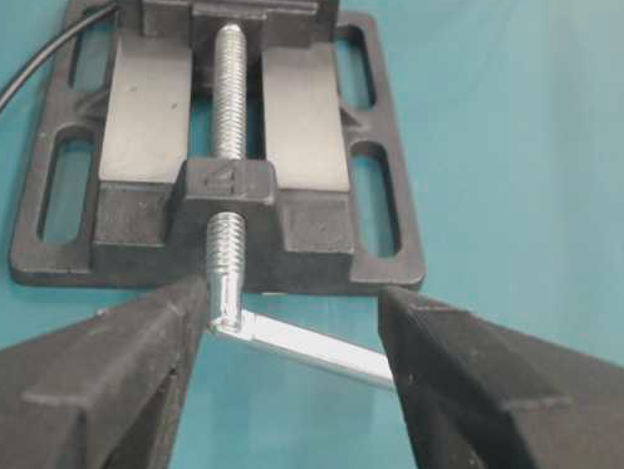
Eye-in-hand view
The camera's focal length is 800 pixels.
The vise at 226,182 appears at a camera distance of 11.3 in.
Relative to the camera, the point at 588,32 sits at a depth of 19.2 in.
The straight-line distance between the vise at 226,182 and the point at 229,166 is 0.3 in.
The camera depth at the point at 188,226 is 11.4 in.
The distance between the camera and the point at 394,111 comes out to 15.8 in.
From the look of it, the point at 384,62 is 16.8 in from the camera.
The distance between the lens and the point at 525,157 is 15.9 in.
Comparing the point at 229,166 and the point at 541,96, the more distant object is the point at 541,96.
